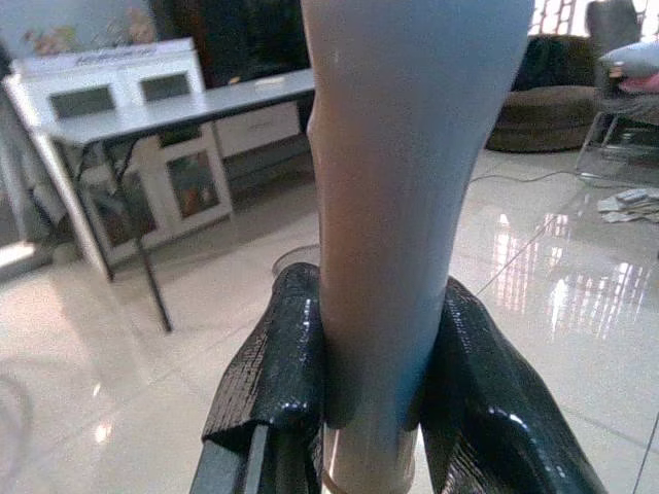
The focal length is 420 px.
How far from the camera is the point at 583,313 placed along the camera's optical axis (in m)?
1.18

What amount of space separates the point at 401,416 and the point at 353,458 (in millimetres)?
16

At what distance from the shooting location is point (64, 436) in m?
1.01

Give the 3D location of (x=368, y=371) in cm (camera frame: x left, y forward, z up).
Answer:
(-0.5, 6.7, -2.0)

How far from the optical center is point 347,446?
0.263 ft

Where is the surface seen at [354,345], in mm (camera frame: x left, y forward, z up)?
(-3, 66, -15)

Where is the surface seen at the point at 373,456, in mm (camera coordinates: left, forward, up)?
(-7, 81, -40)

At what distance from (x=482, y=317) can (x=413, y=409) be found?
0.02 meters

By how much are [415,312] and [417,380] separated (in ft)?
0.05

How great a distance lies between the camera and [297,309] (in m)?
0.07

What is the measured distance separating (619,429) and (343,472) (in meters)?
1.05

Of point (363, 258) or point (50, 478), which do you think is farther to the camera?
point (50, 478)

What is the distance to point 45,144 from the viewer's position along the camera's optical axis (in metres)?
1.50

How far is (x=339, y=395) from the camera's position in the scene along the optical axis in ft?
0.24

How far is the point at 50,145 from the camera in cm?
146.1

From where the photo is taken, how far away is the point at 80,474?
3.015ft

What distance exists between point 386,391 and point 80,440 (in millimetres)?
1191

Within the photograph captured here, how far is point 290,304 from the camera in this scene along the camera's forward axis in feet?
0.24
